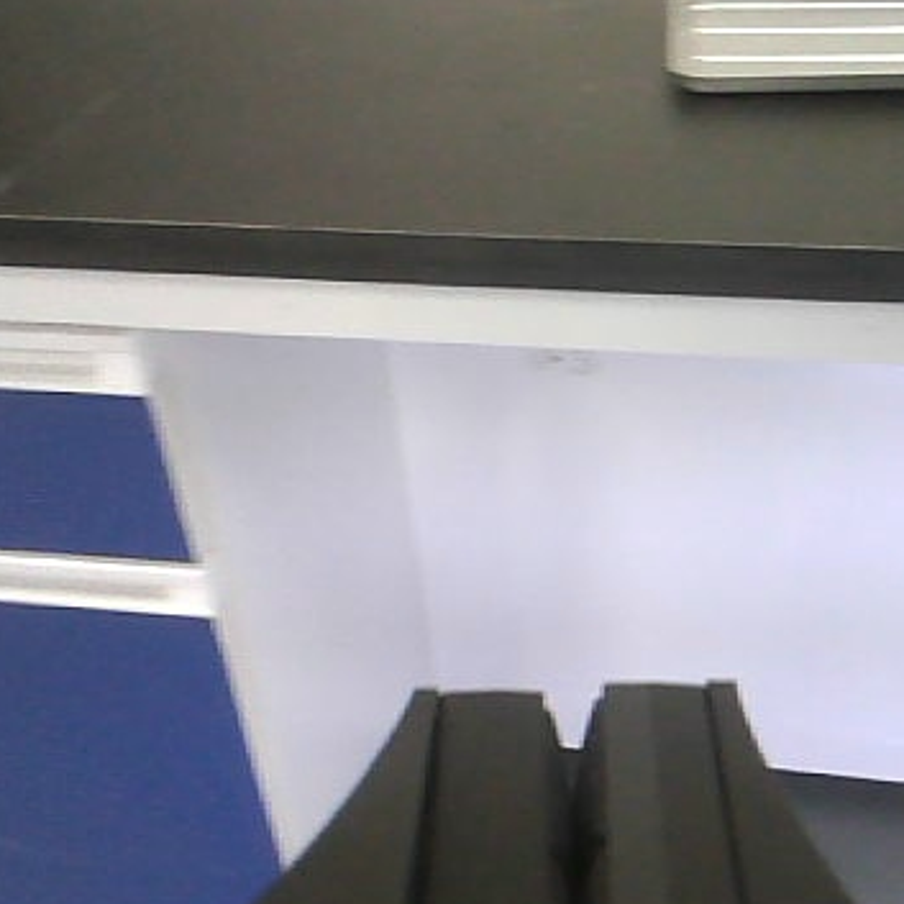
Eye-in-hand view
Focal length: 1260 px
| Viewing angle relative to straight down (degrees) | 54 degrees |
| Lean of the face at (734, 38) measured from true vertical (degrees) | 88 degrees |
